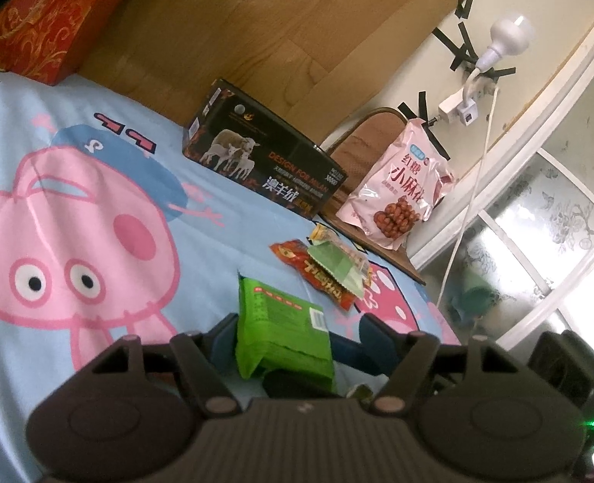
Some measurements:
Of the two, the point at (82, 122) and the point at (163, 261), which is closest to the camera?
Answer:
The point at (163, 261)
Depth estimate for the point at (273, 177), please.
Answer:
32.8 cm
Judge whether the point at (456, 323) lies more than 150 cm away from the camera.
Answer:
No
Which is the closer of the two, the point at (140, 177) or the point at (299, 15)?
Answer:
The point at (140, 177)
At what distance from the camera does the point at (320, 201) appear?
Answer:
37.6 cm
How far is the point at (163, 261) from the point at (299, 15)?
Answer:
36.7 cm
